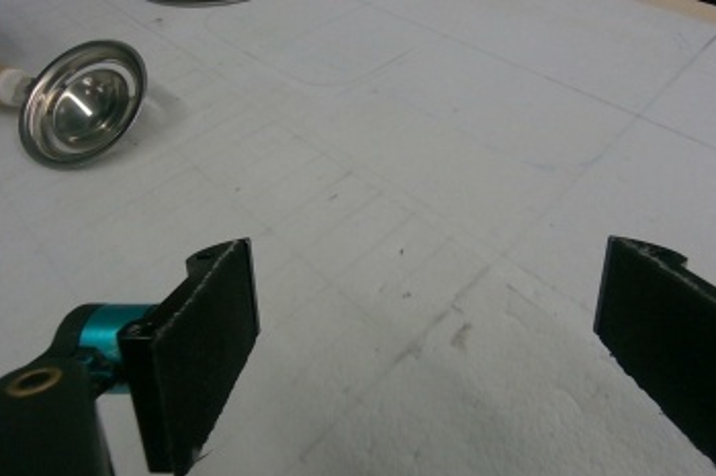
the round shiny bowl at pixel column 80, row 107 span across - 7 centimetres.
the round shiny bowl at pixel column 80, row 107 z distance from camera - 23 centimetres.
